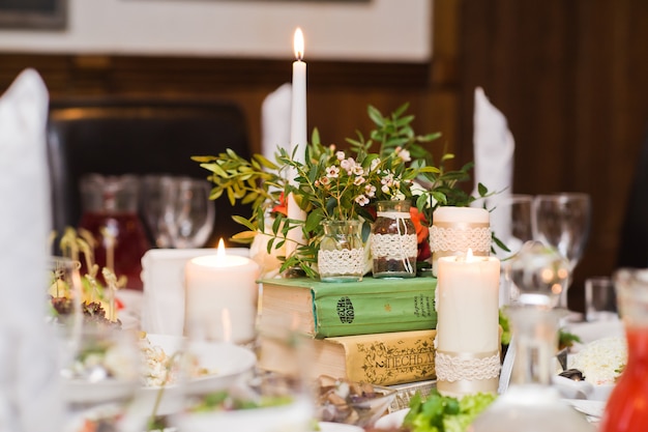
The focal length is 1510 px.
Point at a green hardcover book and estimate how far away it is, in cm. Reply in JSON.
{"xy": [348, 305], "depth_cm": 157.1}
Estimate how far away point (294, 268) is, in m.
1.670
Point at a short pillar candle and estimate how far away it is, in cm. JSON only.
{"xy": [468, 324], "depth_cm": 151.1}
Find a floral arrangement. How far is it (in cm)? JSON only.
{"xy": [339, 186], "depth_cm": 161.7}
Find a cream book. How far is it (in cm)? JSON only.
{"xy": [362, 356], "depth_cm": 155.7}
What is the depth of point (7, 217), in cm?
126.4
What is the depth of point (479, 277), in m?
1.504
